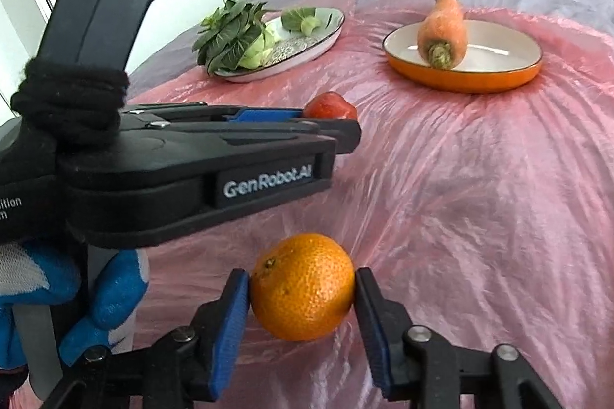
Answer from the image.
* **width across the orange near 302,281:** 3.8 cm
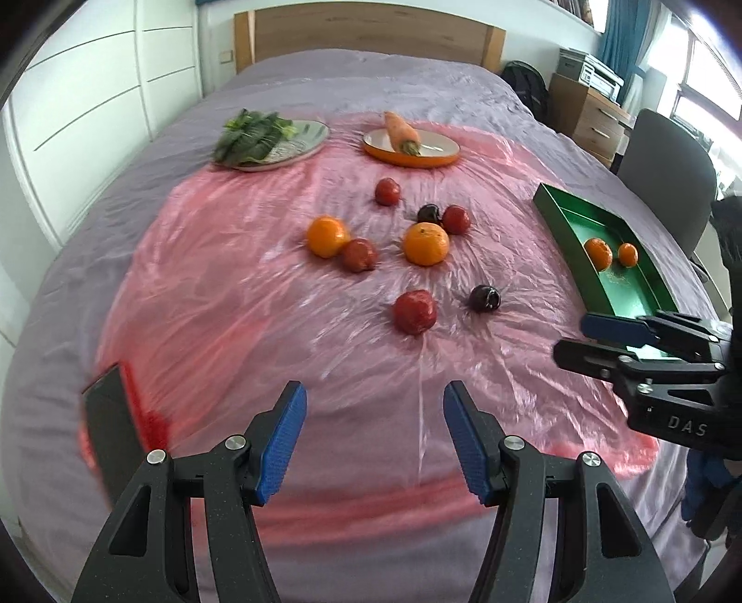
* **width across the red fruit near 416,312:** 3.4 cm
